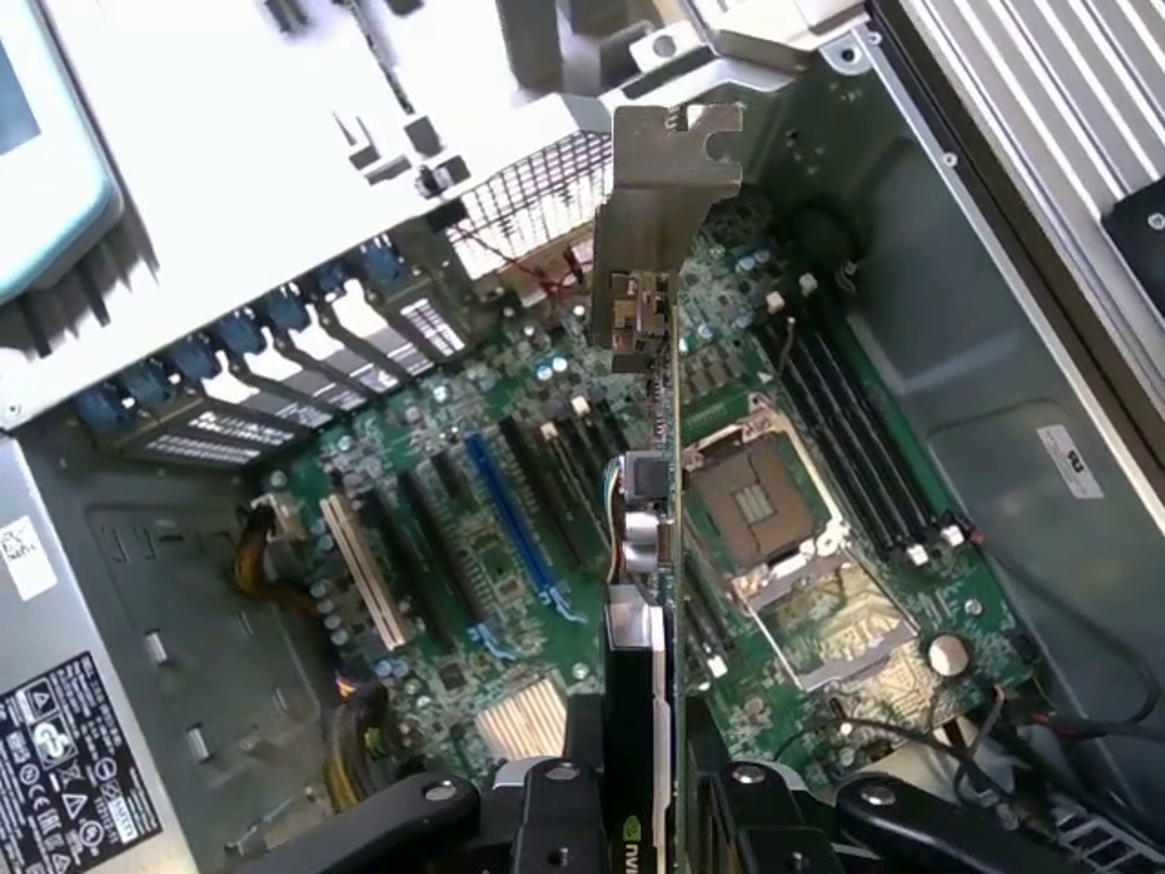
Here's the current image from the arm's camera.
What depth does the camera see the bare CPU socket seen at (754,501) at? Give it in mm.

Looks like 376 mm.

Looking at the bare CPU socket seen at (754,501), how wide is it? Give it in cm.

Maybe 4.7 cm.

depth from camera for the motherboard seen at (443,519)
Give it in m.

Around 0.385 m.

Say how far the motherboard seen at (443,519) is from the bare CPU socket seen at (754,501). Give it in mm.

They're about 166 mm apart.

